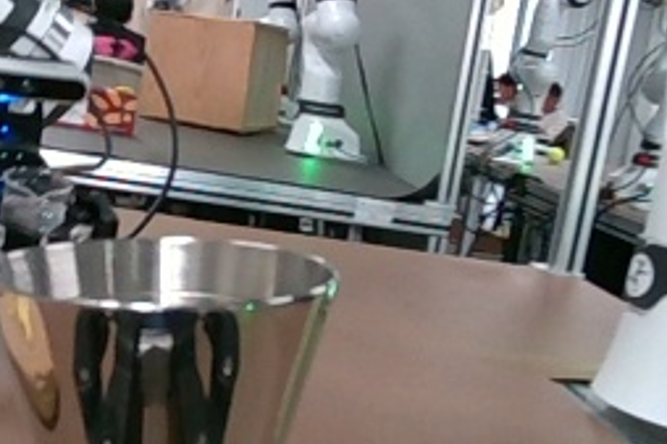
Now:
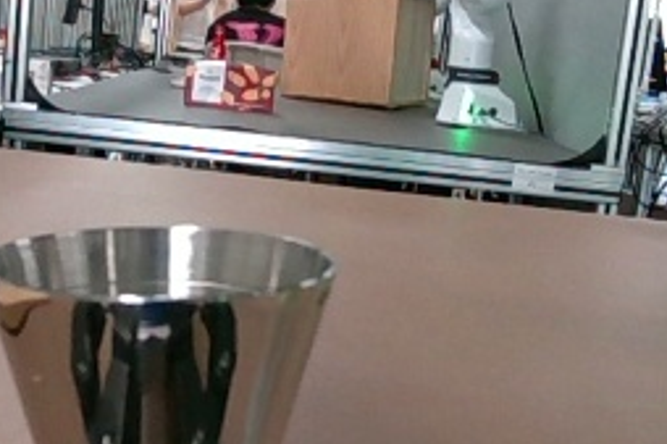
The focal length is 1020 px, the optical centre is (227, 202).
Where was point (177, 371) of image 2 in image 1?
moved
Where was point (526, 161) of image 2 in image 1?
[368, 195]
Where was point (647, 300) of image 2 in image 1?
[468, 338]
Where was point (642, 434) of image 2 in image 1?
out of view
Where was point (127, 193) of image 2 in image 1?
hidden
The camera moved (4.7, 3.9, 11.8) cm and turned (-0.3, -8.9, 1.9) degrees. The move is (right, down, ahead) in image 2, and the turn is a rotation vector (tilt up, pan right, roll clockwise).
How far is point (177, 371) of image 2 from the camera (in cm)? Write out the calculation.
Match in image 1: it moved, so can't triangulate
Depth by eye ~ 11.6 cm
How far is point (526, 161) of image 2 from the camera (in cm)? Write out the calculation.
Match in image 1: (368, 195)
Lens distortion: small
Corrected for the turn = (368, 195) rotated by (0.3, 8.9, -1.9) degrees = (534, 182)
Shift in y = 182 - 161 = 21 px
Pixels from centre = 182 - 202 = -20 px
Depth = (focal length * move down - pixels from centre * move ahead) / shift = (1020 * 3.9 - (-20) * 11.8) / 21 = (3978 - (-236)) / 21 = 4214 / 21 = 200.7 cm
